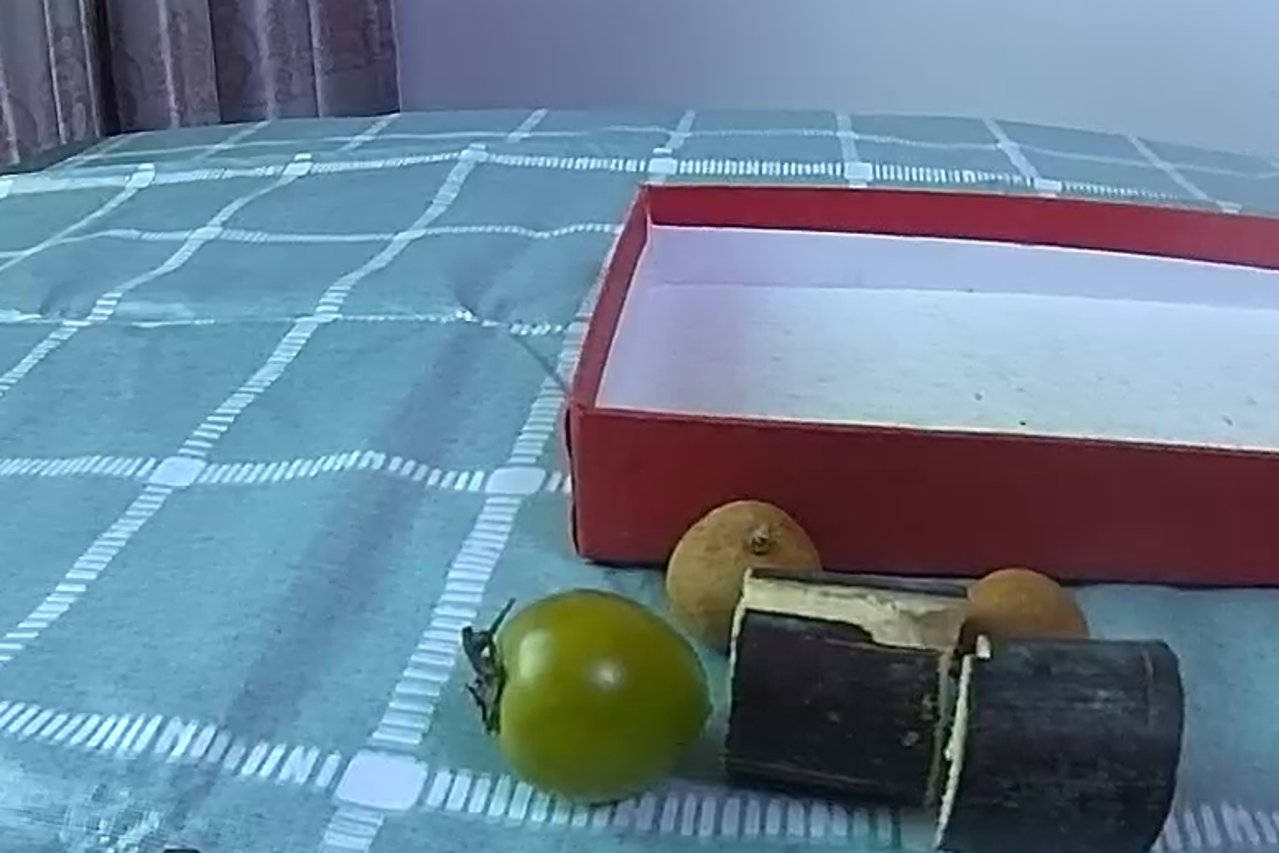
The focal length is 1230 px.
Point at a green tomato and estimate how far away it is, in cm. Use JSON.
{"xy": [585, 684], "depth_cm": 17.9}
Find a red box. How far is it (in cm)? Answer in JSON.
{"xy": [1088, 394], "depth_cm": 32.1}
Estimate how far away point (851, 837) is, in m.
0.183
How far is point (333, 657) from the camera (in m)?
0.224
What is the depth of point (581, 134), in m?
0.641
